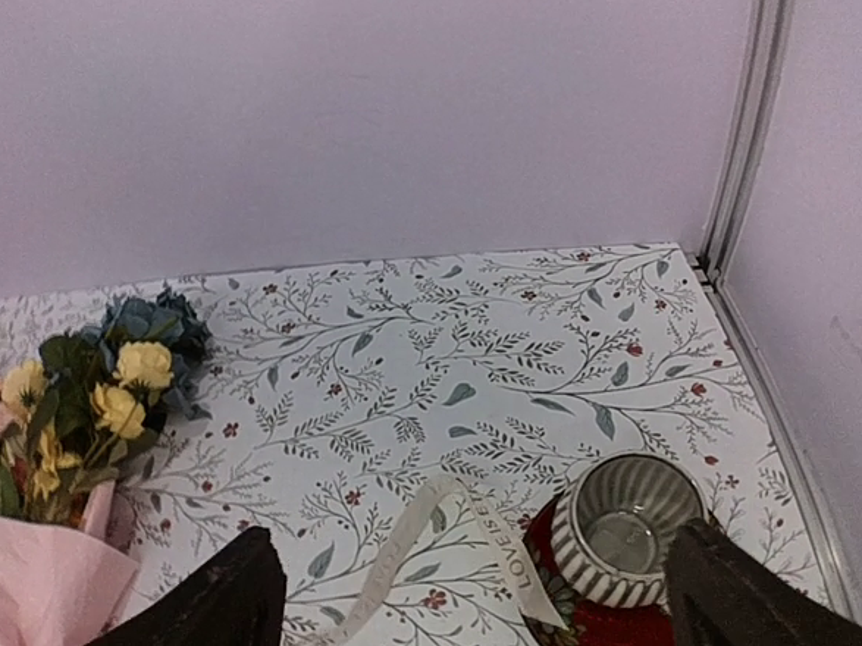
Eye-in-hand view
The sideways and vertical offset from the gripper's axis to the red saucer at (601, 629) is 0.088 m to the right and 0.230 m down.
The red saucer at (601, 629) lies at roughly 0.275 m from the camera.
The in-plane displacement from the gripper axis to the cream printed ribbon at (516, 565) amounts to 0.034 m to the right and 0.224 m down.
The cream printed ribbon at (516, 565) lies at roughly 0.323 m from the camera.
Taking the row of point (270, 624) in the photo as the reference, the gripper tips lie above it.
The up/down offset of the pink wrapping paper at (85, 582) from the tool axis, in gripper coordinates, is 0.209 m down.
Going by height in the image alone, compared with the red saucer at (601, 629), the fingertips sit higher.
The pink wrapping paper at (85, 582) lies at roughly 0.252 m from the camera.
